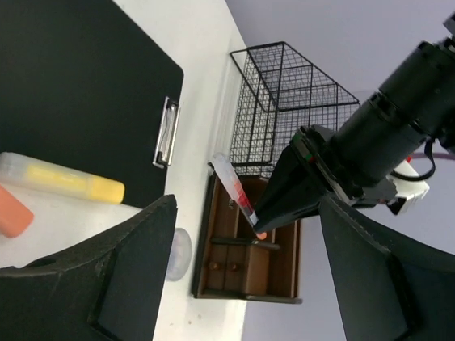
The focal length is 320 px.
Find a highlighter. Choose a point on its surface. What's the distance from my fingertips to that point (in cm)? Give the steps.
Where the fingertips would meet: pixel (246, 199), depth ≈ 14.9 cm
Highlighter: pixel (15, 169), depth ≈ 24.1 cm
Forward = object depth − fingertip depth = 24.1 − 14.9 = 9.2 cm
Right of the fingertips ≈ -17.8 cm
Down from the fingertips ≈ -0.8 cm
Straight-line distance = √(forward² + right² + down²) = √(9.2² + (-17.8)² + (-0.8)²) = 20.1 cm
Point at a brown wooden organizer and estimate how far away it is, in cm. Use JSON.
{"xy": [238, 266], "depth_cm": 46.8}
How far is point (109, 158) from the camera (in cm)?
34.2
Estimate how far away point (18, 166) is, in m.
0.24
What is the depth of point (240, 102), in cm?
68.0
